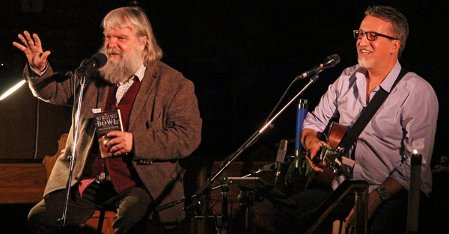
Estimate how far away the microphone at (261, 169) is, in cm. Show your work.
Opposite edges: (251, 172), (275, 166)
True span across the view: about 15.0 cm
Apparent span = sqrt((275 - 251)^2 + (172 - 166)^2) = 25 px
Focal length: about 1130 px
Distance = focal length * true span / apparent span = 1130 * 15.0 / 25 = 678.0 cm
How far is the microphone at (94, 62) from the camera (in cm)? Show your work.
Opposite edges: (77, 71), (106, 55)
True span across the view: about 21.2 cm
Apparent span = sqrt((106 - 77)^2 + (71 - 55)^2) = 33 px
Distance = focal length * true span / apparent span = 1130 * 21.2 / 33 = 725.9 cm
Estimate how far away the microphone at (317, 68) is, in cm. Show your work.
Opposite edges: (294, 80), (340, 57)
True span across the view: about 33.7 cm
Apparent span = sqrt((340 - 294)^2 + (80 - 57)^2) = 51 px
Distance = focal length * true span / apparent span = 1130 * 33.7 / 51 = 746.7 cm
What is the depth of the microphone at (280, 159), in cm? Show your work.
Opposite edges: (284, 139), (274, 185)
True span across the view: about 29.1 cm
Apparent span = sqrt((284 - 274)^2 + (185 - 139)^2) = 47 px
Distance = focal length * true span / apparent span = 1130 * 29.1 / 47 = 699.6 cm
